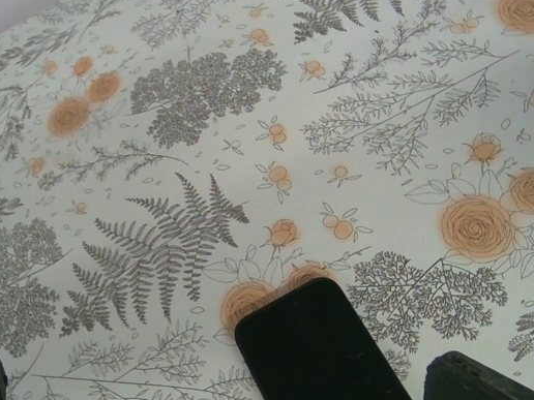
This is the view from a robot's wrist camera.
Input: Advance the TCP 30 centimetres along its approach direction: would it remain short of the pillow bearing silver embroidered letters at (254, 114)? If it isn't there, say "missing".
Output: missing
Input: Is the gripper currently to the right of the matte slab at (328, 374), so that it must move left? If it isn't there, say "missing".
Output: no
